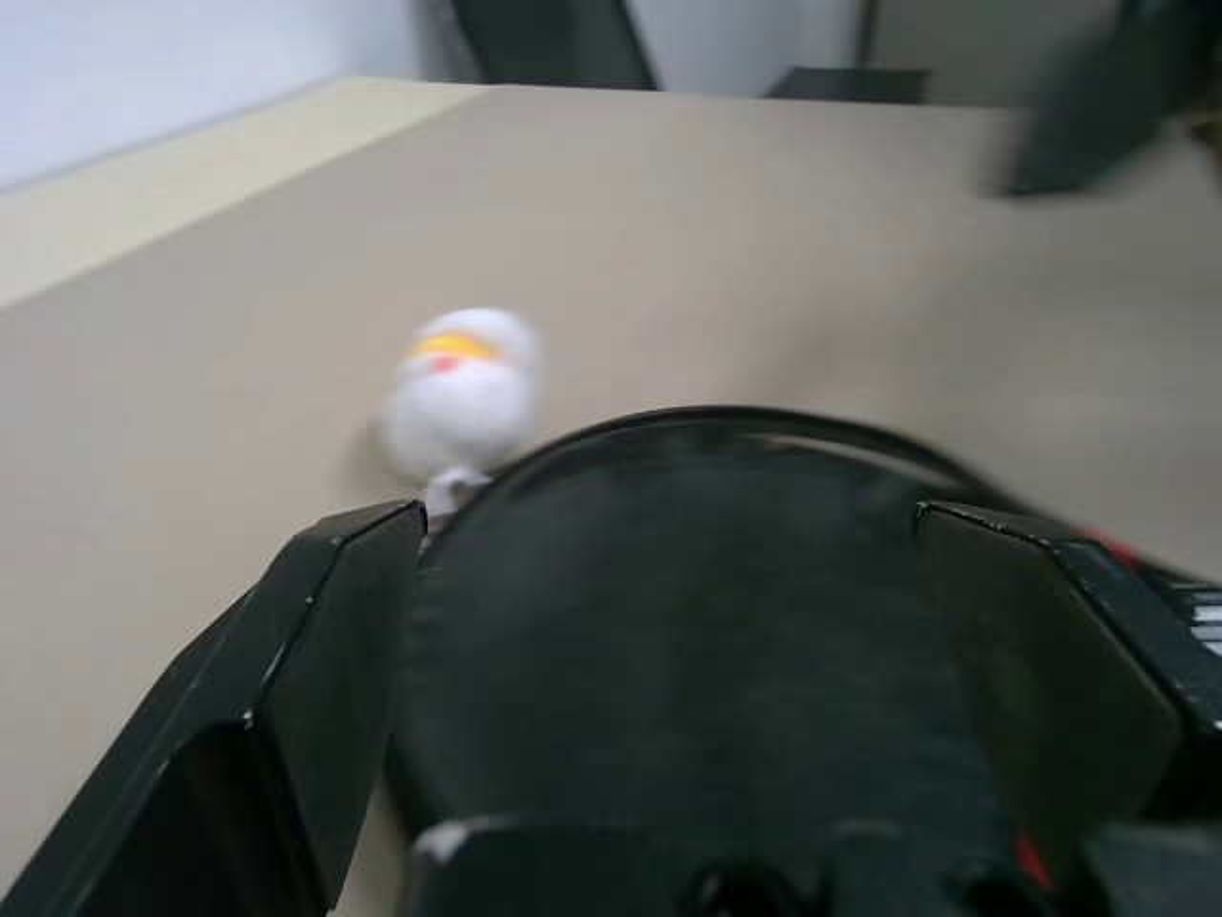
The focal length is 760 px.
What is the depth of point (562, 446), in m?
0.255
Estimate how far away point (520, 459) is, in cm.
25.8
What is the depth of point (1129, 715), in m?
0.063
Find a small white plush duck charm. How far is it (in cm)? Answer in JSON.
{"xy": [461, 405], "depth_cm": 25.2}
